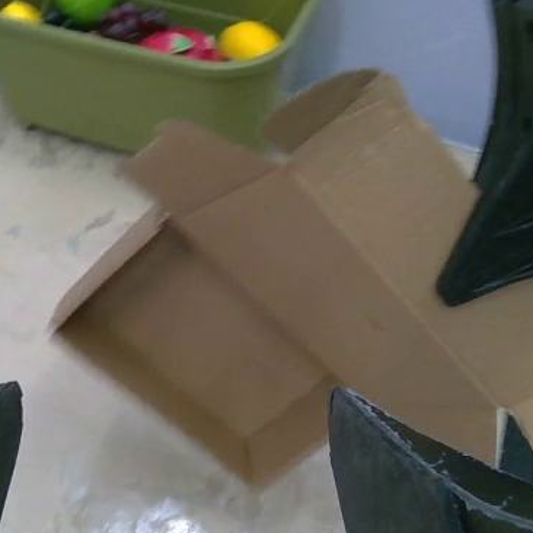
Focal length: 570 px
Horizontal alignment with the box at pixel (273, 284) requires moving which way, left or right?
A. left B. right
B

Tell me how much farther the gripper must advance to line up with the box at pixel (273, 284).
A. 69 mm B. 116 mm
B

